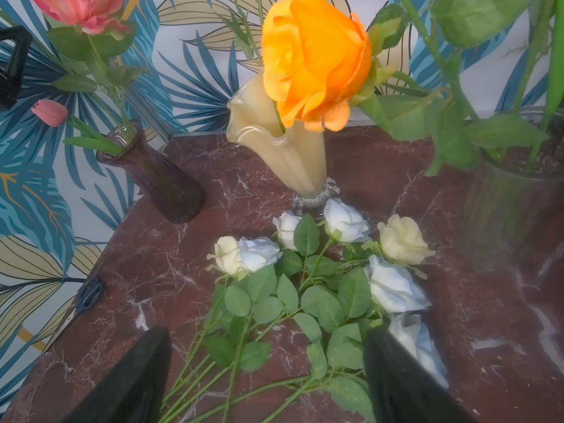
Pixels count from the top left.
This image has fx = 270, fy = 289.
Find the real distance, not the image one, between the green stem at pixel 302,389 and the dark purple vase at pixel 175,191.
399 millimetres

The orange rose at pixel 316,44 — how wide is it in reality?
60 millimetres

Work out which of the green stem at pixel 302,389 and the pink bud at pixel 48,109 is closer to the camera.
the green stem

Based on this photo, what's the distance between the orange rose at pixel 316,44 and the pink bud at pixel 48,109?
488 millimetres

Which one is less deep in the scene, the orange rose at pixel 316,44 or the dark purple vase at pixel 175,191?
the orange rose

